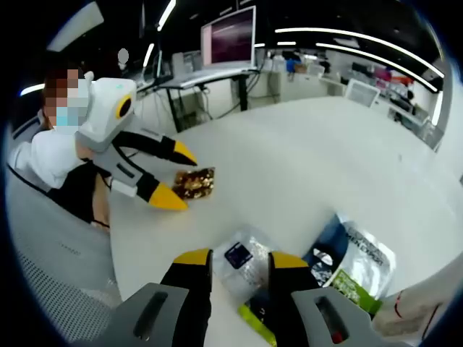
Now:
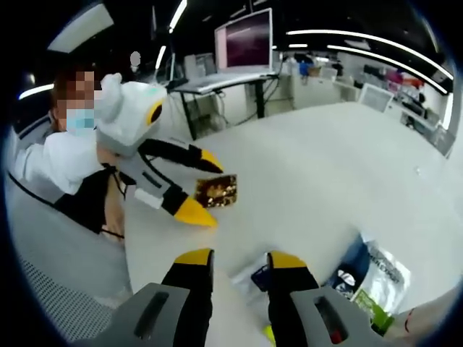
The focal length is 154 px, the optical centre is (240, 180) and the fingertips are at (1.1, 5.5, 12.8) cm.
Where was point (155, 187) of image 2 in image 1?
[128, 177]
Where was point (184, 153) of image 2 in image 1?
[157, 145]
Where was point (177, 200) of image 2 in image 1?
[150, 188]
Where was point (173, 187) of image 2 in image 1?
[145, 175]
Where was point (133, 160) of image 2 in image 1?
[106, 153]
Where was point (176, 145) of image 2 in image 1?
[148, 137]
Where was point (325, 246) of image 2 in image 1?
[299, 226]
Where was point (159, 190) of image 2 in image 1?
[132, 179]
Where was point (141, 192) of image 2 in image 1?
[117, 183]
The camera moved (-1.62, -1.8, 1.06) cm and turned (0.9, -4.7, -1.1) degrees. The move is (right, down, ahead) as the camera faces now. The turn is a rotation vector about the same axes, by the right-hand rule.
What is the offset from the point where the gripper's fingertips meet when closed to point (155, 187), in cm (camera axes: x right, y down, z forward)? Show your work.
Same point in image 1: (128, 177)
Lens distortion: too large to triangulate
Estimated depth ≈ 14.4 cm
Right of the camera ≈ -9.0 cm
Down from the camera ≈ 0.7 cm
From the fingertips = (right, down, depth) − fingertips = (-9.0, 0.7, 14.4) − (1.1, 5.5, 12.8) = (-10.1, -4.8, 1.6) cm
Is that point where the fingertips would close? no
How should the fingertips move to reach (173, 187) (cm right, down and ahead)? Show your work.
Same point in image 1: (145, 175)
Lens distortion: too large to triangulate
Estimated depth ≈ 15.6 cm
Right of the camera ≈ -7.4 cm
Down from the camera ≈ 0.7 cm
From the fingertips = (right, down, depth) − fingertips = (-7.4, 0.7, 15.6) − (1.1, 5.5, 12.8) = (-8.5, -4.8, 2.8) cm
Is that point where the fingertips would close? no
